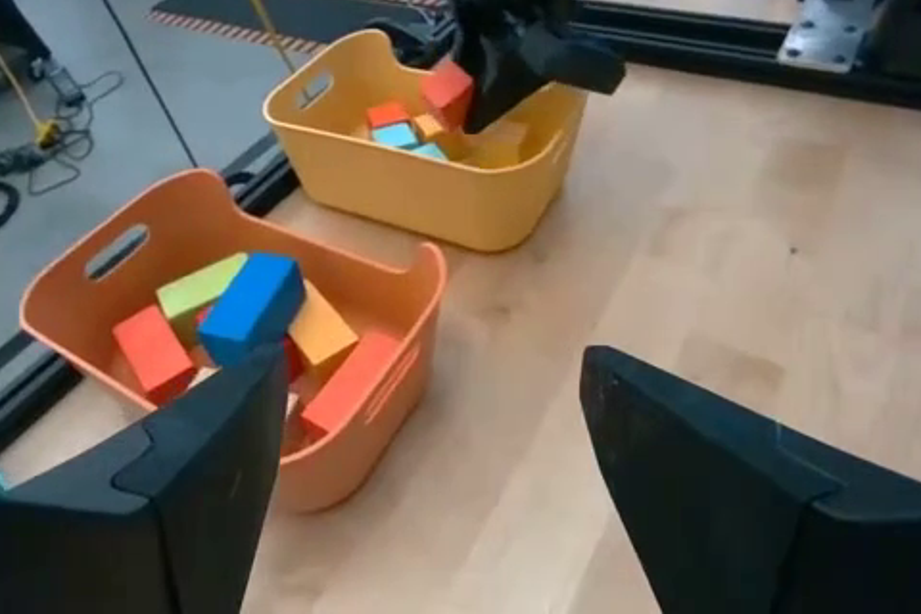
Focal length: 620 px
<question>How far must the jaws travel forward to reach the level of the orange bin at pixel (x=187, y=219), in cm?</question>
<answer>29.2</answer>
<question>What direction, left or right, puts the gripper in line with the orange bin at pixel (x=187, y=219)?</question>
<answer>left</answer>
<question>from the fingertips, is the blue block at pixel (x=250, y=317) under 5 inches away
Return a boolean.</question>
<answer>False</answer>
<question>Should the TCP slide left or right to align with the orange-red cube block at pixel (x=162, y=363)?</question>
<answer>left</answer>
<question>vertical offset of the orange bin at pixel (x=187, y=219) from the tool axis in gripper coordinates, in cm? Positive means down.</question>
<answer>4.8</answer>
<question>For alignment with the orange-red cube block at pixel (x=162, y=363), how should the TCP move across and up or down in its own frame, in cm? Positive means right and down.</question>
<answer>(-13.0, 10.8)</answer>
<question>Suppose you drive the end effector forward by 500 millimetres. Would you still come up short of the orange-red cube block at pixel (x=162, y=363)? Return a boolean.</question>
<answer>False</answer>
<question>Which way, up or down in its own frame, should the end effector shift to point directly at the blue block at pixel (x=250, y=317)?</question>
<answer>down</answer>
